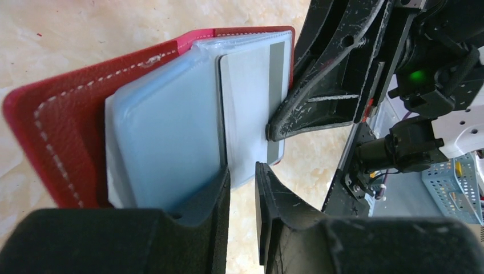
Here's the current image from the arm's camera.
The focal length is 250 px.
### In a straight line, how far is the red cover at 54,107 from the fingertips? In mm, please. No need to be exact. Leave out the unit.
101

